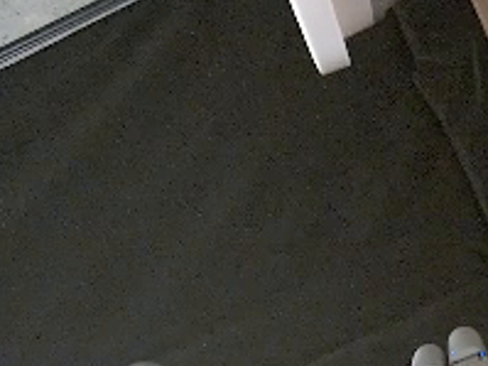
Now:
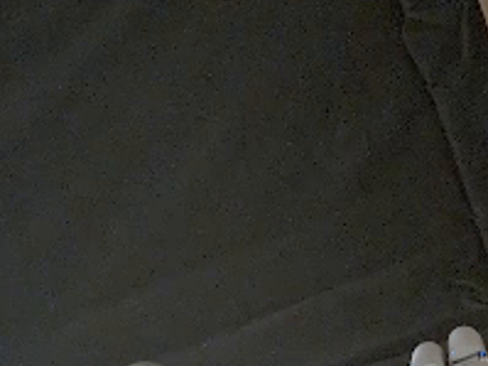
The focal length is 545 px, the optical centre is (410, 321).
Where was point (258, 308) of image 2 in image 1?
[286, 363]
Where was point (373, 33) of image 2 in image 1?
[385, 78]
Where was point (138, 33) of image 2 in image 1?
[150, 96]
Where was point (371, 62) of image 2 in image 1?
[384, 107]
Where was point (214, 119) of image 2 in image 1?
[230, 174]
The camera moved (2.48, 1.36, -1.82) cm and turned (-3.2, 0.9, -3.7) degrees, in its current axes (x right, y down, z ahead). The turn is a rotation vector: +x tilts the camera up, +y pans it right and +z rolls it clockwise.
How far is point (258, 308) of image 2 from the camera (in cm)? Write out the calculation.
Match in image 1: (286, 363)
Lens distortion: small
Without the rotation = (286, 363) rotated by (3.2, -0.9, 3.7) degrees = (276, 324)
Shift in x = 276 − 258 = 18 px
Pixels from centre = 276 − 410 = -134 px
Depth = (focal length × move right − pixels from centre × move ahead) ÷ shift = (545 × 2.48 − (-134) × (-1.82)) ÷ 18 = (1351.6 − 243.88) ÷ 18 = 1107.72 ÷ 18 = 61.5 cm
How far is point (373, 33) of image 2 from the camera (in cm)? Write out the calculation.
Match in image 1: (385, 78)
Lens distortion: small, but non-square pixels can throw off triangulation
Depth by eye ≈ 72.6 cm
